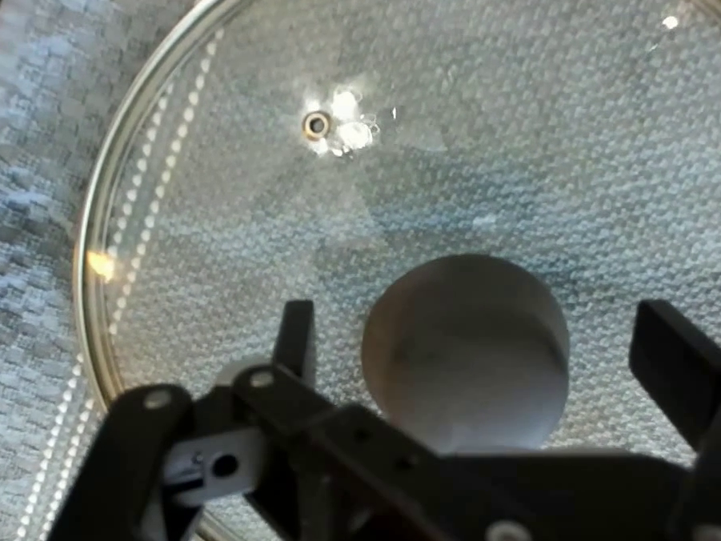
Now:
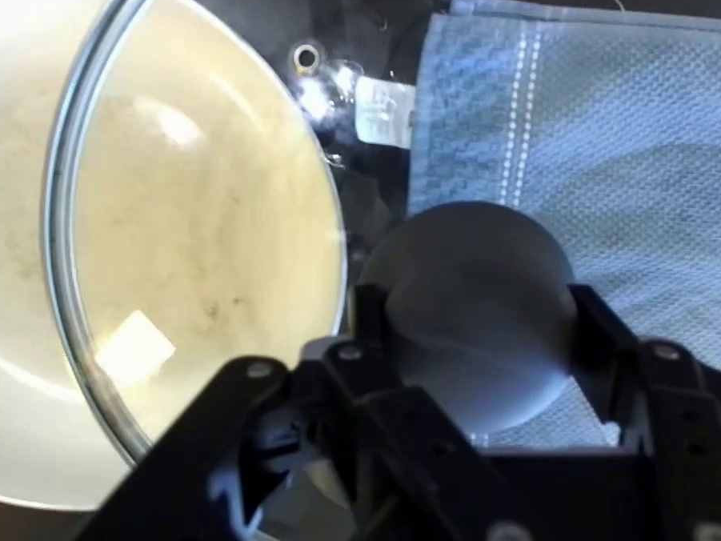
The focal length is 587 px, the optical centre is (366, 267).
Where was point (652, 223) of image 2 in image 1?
[490, 84]
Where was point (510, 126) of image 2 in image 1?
out of view
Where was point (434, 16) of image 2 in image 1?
out of view
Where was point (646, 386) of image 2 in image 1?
on the gripper
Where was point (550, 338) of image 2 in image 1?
moved
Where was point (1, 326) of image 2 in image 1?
out of view
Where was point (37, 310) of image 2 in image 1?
out of view
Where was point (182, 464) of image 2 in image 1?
on the gripper
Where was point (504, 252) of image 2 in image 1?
moved
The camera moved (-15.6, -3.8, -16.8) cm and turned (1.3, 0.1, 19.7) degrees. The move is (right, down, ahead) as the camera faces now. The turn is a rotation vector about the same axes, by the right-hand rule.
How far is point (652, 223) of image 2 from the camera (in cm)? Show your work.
Same point in image 1: (490, 84)
Lens distortion: small
Without the rotation = (490, 84) rotated by (-1.3, -0.1, -19.7) degrees = (422, 68)
Parallax in x = 422 - 652 = -230 px
Pixels from centre = 422 - 366 = 56 px
Depth = (focal length * move right - pixels from centre * move ahead) / parallax = (587 * (-15.6) - 56 * (-16.8)) / (-230) = (-9157.2 - (-940.8)) / (-230) = -8216.4 / (-230) = 35.7 cm
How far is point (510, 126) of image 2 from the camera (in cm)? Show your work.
Same point in image 1: out of view, so can't triangulate
Depth by eye ≈ 33.6 cm
